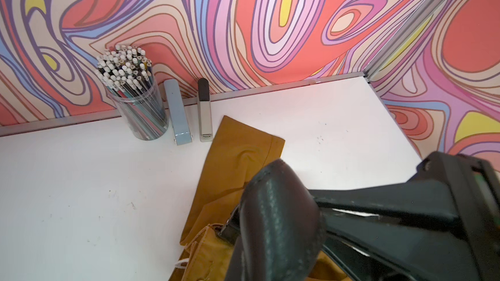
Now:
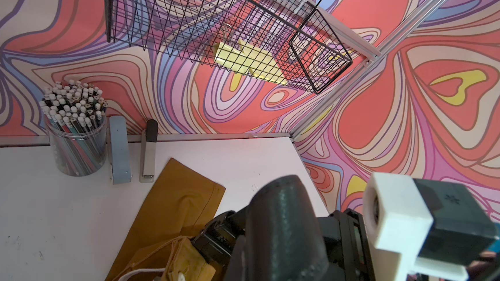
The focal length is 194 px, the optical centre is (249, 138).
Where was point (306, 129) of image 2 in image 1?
[388, 61]
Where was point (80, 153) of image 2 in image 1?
[143, 117]
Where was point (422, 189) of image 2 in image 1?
moved
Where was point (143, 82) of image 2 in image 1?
[184, 36]
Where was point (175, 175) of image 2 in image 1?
[231, 132]
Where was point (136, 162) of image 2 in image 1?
[195, 123]
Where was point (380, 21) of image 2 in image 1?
out of view
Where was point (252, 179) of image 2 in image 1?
[317, 130]
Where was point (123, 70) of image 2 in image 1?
[162, 26]
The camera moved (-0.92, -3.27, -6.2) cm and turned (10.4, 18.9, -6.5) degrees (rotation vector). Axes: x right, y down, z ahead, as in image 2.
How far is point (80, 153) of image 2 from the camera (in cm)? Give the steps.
Same point in image 1: (143, 117)
Lens distortion: small
Corrected for the turn = (143, 117) rotated by (-10.4, -18.9, 6.5) degrees = (41, 132)
Shift in x = 41 - 80 = -39 px
Pixels from centre = 41 - 249 = -208 px
Depth = (focal length · move right - pixels from centre · move ahead) / shift = (194 · (-0.92) - (-208) · (-6.2)) / (-39) = (-178.48 - 1289.6) / (-39) = -1468.08 / (-39) = 37.6 cm
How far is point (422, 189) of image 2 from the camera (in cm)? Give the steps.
Same point in image 1: it moved, so can't triangulate
Depth by eye ≈ 10.4 cm
